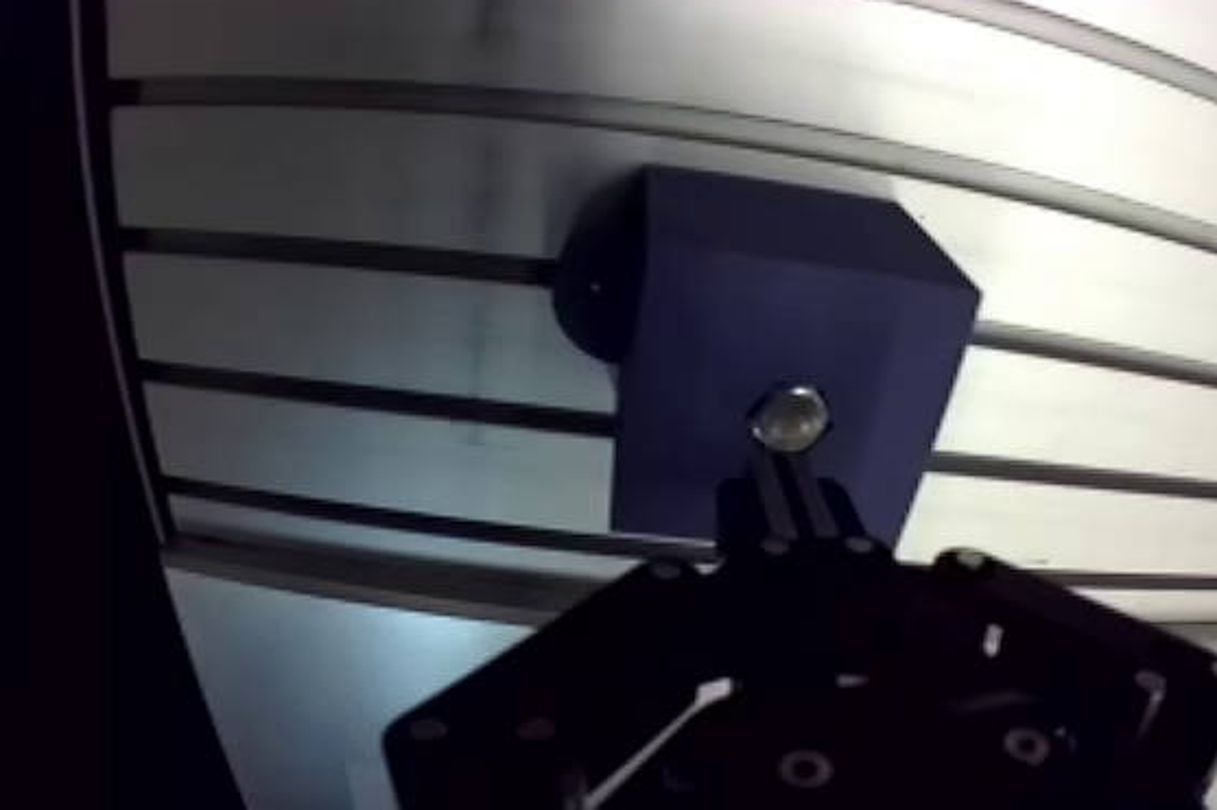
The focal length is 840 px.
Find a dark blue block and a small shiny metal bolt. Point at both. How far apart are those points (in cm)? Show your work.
Dark blue block: at (805, 289), depth: about 17.3 cm
Small shiny metal bolt: at (789, 415), depth: about 18.6 cm
Difference in the image plane: about 2.7 cm
Depth difference = 18.6 - 17.3 = 1.3 cm
Straight-line distance = sqrt(difference in the image plane^2 + depth difference^2) = sqrt(2.7^2 + 1.3^2) = 3.0 cm
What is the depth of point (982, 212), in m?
0.233
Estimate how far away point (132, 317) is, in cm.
25.4
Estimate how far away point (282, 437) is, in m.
0.277
